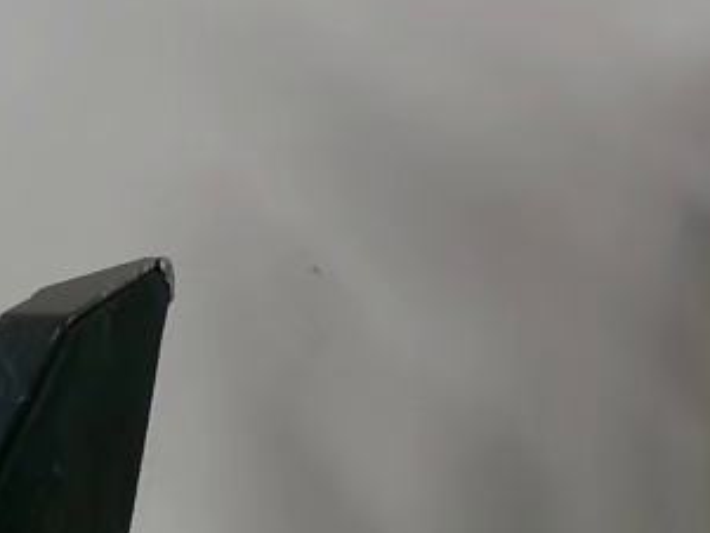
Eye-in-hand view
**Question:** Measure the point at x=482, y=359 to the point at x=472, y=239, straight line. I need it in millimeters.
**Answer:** 21 mm

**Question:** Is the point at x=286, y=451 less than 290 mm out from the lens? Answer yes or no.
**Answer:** yes

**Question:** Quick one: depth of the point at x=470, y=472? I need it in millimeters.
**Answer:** 144 mm

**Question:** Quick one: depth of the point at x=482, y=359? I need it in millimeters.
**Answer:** 149 mm

